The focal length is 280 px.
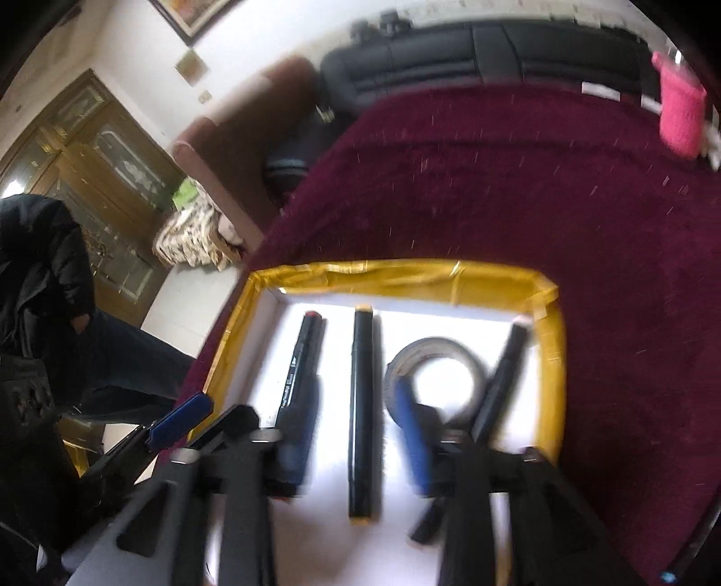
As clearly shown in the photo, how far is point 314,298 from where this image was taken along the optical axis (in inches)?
8.47

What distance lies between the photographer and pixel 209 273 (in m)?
1.92

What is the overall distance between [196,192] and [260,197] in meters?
1.34

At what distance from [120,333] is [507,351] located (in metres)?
0.74

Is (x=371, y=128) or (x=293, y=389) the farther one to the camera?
(x=371, y=128)

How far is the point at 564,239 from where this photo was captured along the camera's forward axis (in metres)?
0.16

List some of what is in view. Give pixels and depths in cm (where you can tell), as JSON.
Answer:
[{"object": "red-capped black marker", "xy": [302, 355], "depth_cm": 19.1}, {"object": "yellow-capped black marker", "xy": [362, 405], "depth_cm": 15.6}, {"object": "pink knitted holder", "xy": [680, 112]}]

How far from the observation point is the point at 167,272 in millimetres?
2448

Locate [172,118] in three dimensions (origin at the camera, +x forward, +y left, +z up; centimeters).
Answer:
(175.1, 179.0, 187.5)

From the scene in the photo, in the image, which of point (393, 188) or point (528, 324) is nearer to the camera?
point (528, 324)

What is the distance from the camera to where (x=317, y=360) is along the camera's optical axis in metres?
0.20

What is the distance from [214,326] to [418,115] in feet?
1.33

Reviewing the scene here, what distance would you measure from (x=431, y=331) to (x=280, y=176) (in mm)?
1177

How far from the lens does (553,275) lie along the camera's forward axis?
0.15m

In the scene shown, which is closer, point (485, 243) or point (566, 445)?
point (566, 445)

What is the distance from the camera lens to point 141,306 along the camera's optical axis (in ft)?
7.33

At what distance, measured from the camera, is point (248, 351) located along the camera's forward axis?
0.702 feet

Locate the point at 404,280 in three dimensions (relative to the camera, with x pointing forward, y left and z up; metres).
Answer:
(0.165, -0.030, 0.018)
